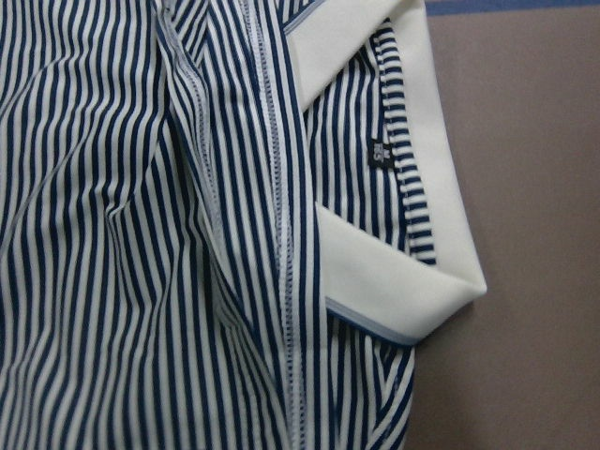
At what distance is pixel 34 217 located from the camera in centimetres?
21.3

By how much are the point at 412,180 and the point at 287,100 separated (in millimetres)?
77

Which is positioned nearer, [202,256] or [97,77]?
[202,256]

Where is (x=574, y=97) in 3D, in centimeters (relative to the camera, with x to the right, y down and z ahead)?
(14.3, -6.6, 22.6)

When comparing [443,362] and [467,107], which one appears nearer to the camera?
[443,362]

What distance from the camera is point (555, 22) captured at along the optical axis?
23.8cm

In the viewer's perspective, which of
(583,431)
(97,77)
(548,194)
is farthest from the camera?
(97,77)

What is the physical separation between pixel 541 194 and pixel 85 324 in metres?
0.227

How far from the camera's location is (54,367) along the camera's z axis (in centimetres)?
19.5

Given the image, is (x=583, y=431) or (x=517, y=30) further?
(x=517, y=30)

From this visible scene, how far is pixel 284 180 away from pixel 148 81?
0.093m

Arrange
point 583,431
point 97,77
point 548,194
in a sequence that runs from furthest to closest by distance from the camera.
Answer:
1. point 97,77
2. point 548,194
3. point 583,431

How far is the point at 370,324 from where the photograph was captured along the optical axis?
194mm

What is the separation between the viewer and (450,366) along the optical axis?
0.640 ft

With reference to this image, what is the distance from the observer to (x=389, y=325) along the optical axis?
193 millimetres

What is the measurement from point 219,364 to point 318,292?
0.176 ft

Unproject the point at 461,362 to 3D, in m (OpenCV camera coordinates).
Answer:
(0.072, 0.063, 0.196)

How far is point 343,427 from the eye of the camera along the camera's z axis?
0.616 ft

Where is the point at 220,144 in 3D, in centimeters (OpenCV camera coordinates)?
(-4.1, -4.0, 22.0)

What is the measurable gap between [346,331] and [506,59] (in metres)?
0.168

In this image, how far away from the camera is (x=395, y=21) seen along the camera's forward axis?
0.781ft

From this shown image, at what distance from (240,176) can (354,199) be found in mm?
58

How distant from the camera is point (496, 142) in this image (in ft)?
0.724
